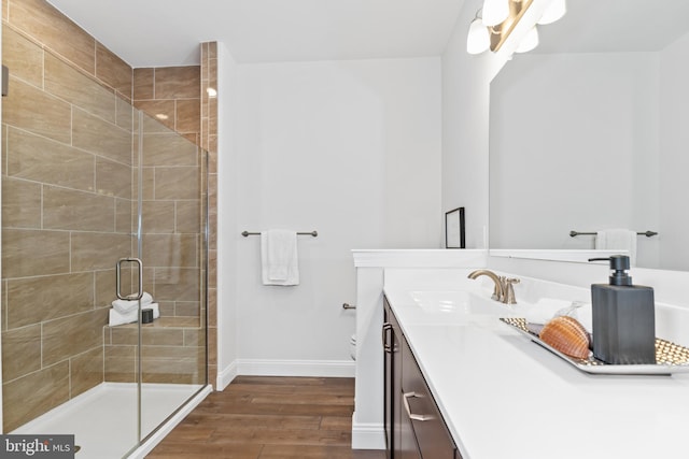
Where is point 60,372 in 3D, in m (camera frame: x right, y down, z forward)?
(-1.26, 0.64, 1.72)

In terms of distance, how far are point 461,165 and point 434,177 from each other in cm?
52

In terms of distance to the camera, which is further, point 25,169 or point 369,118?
point 369,118

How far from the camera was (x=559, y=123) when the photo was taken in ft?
3.88

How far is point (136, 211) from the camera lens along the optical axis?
2.12 metres

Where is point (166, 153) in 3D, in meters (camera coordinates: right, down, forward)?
(-1.09, -0.47, 2.35)

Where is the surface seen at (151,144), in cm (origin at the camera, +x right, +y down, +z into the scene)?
(-112, -49, 223)

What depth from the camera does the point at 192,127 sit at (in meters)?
3.02

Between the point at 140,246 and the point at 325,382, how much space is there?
61.4 inches

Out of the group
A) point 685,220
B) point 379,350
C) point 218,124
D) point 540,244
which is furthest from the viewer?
point 218,124

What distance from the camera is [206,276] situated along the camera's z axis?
8.69 ft

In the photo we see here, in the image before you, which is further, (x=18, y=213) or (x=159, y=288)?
(x=159, y=288)

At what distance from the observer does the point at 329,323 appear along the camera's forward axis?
2.95 metres

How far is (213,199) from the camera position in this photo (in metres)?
2.65

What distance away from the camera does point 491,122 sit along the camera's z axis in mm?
1826

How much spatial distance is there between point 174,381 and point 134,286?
693 millimetres

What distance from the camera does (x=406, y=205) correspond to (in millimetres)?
2930

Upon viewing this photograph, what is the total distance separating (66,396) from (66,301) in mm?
430

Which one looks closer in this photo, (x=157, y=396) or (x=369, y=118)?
(x=157, y=396)

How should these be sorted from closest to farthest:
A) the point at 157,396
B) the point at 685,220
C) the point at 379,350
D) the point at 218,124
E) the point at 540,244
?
the point at 685,220 < the point at 540,244 < the point at 379,350 < the point at 157,396 < the point at 218,124

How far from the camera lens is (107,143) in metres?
1.95

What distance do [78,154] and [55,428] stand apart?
120 centimetres

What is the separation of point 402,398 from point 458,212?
4.87ft
